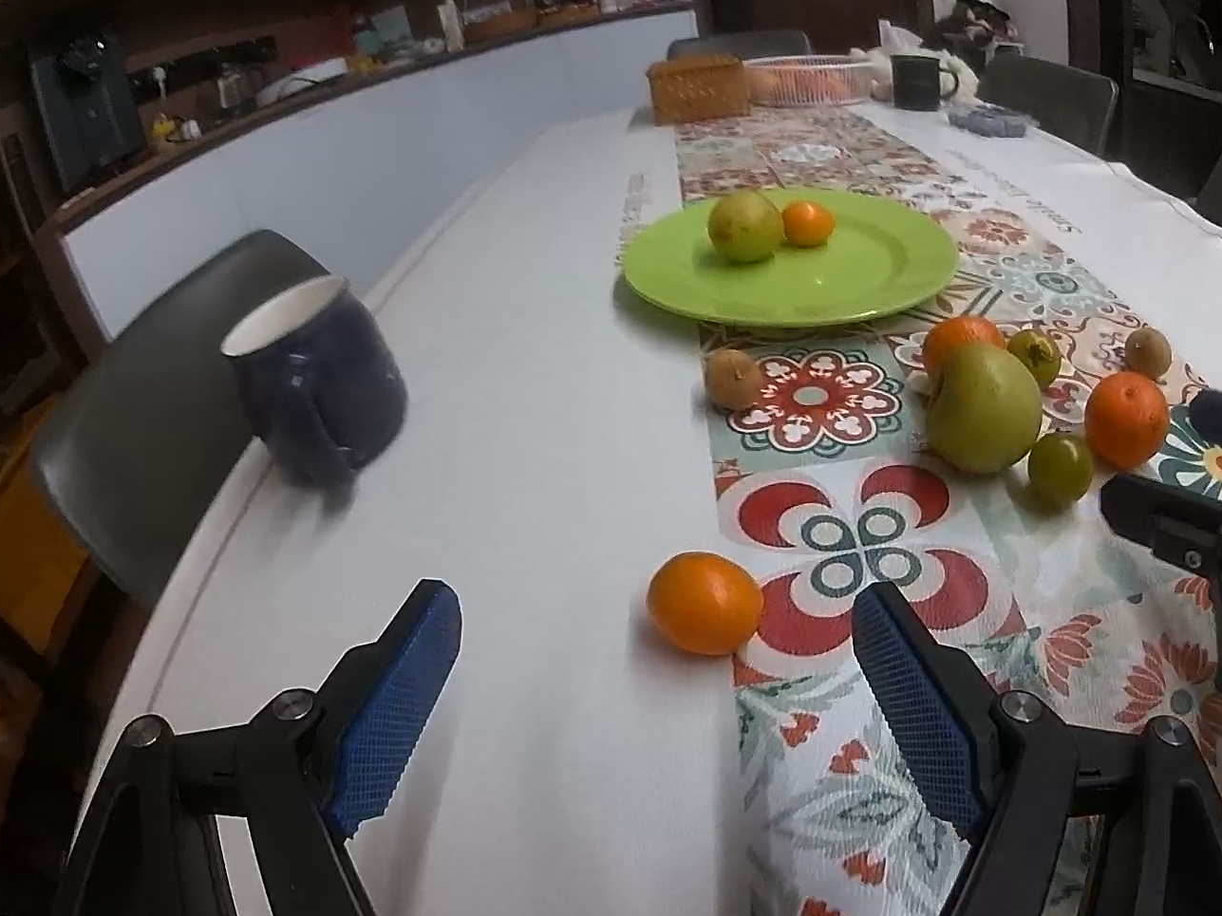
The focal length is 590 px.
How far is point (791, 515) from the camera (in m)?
0.215
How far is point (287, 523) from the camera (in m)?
0.260
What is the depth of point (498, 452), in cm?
27.4
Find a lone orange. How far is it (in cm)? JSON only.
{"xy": [705, 603], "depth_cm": 16.2}
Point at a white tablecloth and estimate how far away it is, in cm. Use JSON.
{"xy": [510, 452], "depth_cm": 27.4}
